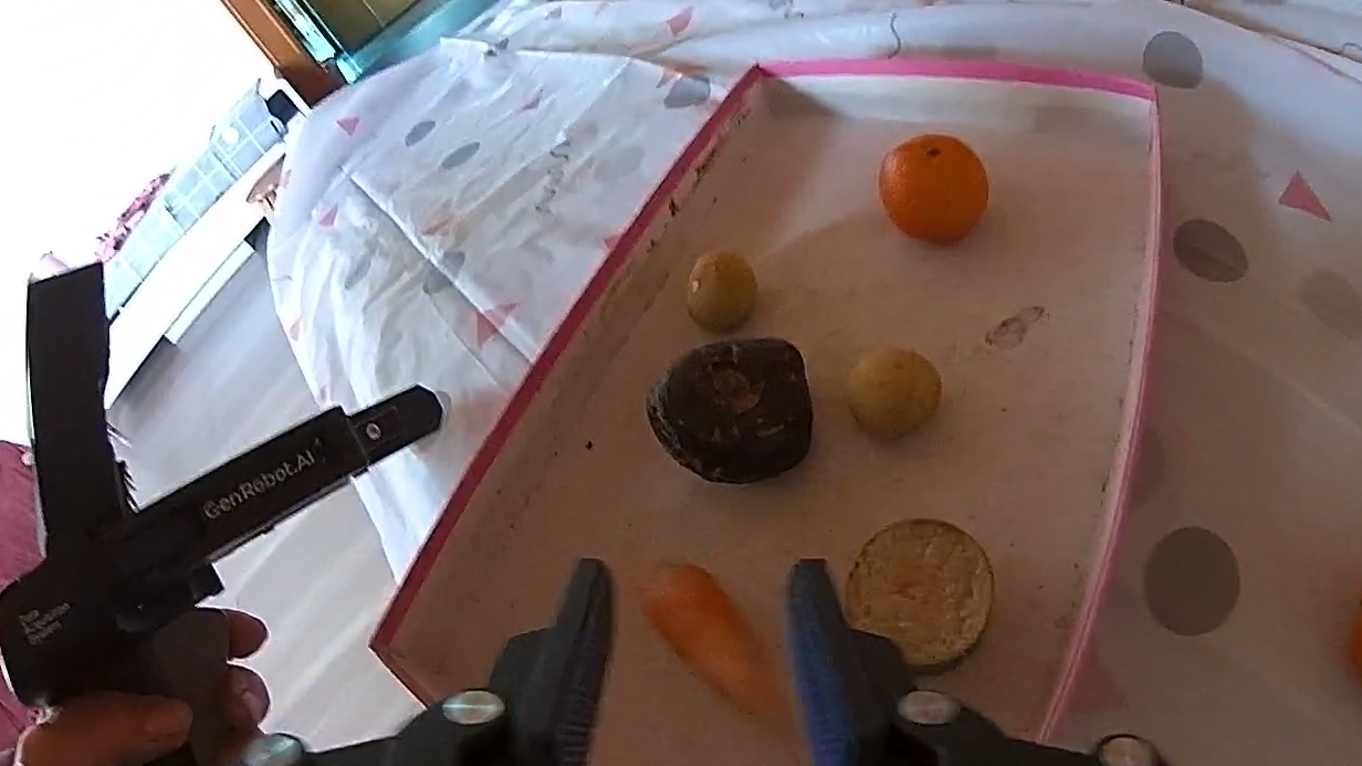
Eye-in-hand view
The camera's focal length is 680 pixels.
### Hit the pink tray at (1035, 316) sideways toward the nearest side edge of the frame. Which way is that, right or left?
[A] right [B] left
A

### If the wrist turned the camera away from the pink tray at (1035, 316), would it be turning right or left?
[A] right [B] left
B

